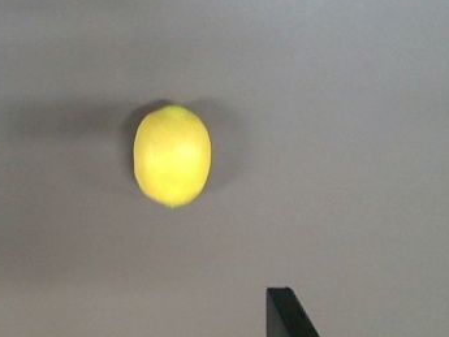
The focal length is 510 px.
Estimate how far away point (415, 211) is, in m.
0.434
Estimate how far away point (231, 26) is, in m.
0.400
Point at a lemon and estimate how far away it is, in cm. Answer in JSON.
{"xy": [171, 150], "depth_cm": 38.1}
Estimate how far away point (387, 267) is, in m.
0.452
